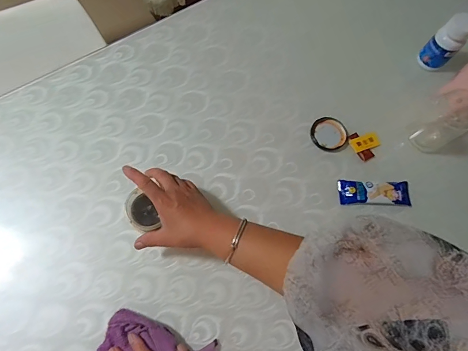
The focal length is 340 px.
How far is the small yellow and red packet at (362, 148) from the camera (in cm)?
61.3
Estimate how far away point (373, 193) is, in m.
0.57
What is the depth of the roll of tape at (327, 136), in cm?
61.4
